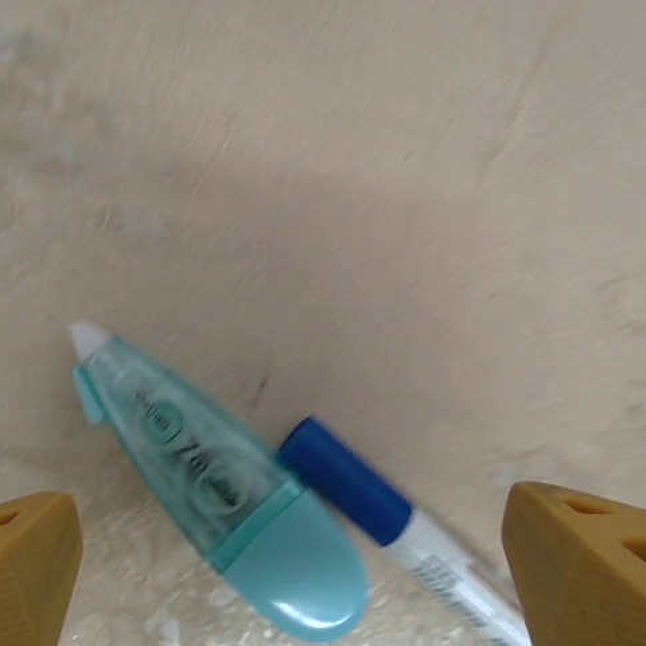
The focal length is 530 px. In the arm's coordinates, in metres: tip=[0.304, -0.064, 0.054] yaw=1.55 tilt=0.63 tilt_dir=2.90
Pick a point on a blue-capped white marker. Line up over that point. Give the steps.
Blue-capped white marker: at (349, 481)
Spot straight below the gripper: (277, 496)
Gap right in the picture ≈ 0.017 m
Gap up in the picture ≈ 0.003 m
Picture right, in the arm's axes = (cos(yaw), sin(yaw)) = (cos(1.55), sin(1.55)) = (0.021, 1.000)
Picture up, in the arm's axes = (-sin(yaw), cos(yaw)) = (-1.000, 0.021)
Move = gap right * picture right + gap up * picture up = 0.017 * (0.021, 1.000) + 0.003 * (-1.000, 0.021) = (-0.003, 0.017) m
Goal = tip + move = (0.304, -0.064) + (-0.003, 0.017) = (0.301, -0.047) m
Length of the move = sqrt((-0.003)^2 + 0.017^2) = 0.017 m
Lined up before the move (within 0.02 m)? 0.017 < 0.02, so yes
